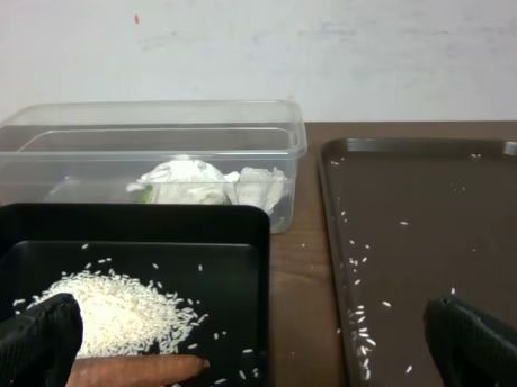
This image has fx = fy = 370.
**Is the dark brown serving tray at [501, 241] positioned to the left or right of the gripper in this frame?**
Right.

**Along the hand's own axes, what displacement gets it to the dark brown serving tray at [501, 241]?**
Right: 24.1 cm, then down: 13.1 cm, then forward: 22.0 cm.

